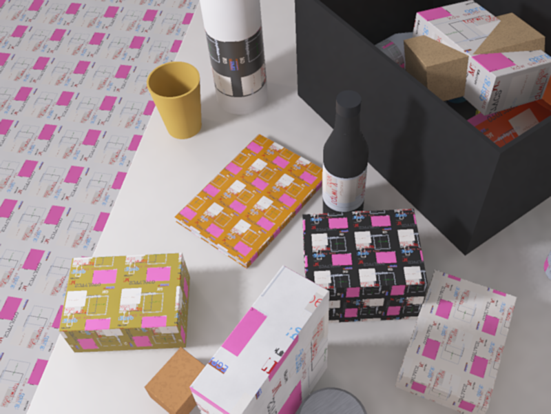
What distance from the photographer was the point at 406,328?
859 mm

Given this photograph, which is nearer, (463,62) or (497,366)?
(497,366)

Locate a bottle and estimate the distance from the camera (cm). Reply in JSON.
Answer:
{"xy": [345, 159], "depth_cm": 83.8}

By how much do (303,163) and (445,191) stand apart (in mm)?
234

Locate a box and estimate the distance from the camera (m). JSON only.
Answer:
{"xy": [457, 344], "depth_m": 0.797}

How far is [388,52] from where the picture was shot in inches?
41.09

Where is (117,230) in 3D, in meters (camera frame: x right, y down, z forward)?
(-0.235, 0.034, 0.975)

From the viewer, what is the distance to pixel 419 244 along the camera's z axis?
2.693 feet

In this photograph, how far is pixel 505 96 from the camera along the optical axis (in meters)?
0.838

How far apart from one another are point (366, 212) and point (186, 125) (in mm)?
351

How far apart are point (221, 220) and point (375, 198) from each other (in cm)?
23.3

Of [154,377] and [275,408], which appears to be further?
[154,377]

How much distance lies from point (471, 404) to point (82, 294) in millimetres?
494

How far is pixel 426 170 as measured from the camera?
35.11 inches

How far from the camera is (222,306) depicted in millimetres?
892

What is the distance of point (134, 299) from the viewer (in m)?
0.831

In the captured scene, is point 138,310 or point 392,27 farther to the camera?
point 392,27

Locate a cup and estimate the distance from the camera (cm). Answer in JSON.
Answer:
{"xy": [181, 107], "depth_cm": 100.6}

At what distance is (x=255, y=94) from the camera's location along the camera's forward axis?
3.526ft

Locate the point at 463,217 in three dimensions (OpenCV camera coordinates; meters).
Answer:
(0.250, 0.013, 0.871)
